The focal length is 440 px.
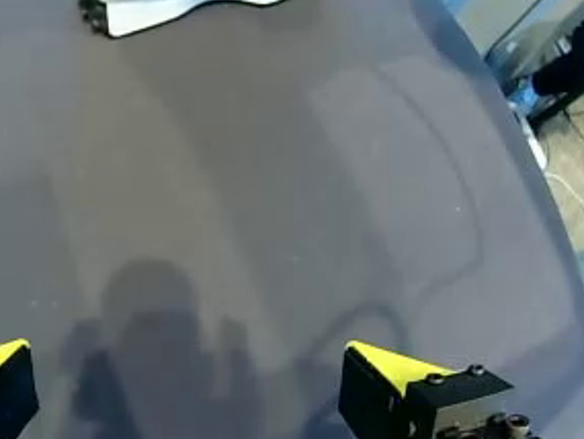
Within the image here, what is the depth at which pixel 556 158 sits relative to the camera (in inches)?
63.68

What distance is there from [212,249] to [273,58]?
0.191 metres

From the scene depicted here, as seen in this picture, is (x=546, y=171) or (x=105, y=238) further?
(x=546, y=171)

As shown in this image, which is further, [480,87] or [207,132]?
[480,87]

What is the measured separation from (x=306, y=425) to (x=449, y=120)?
327 mm

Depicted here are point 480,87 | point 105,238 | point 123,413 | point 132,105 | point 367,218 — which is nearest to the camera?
point 123,413

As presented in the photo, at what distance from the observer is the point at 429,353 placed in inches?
14.33

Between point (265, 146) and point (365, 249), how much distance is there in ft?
0.401

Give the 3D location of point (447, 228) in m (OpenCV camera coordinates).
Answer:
(0.151, 0.011, 0.400)

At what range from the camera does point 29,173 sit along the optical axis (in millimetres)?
299

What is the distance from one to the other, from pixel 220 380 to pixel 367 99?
0.286 metres

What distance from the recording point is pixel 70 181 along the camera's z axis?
308mm

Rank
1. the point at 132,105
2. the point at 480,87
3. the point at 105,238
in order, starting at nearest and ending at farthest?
the point at 105,238 → the point at 132,105 → the point at 480,87

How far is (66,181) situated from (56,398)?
0.564 feet

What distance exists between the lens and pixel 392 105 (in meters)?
0.417

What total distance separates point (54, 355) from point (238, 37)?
0.324 m

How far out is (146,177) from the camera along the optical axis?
1.076ft

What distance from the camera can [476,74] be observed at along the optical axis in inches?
18.50

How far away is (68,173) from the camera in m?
0.310

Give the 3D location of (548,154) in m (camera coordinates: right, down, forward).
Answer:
(1.111, -0.239, 1.604)

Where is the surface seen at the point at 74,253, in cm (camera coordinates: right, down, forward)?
(-16.2, 2.8, 29.7)

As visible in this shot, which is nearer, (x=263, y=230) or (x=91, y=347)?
(x=91, y=347)

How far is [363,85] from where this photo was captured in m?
0.413
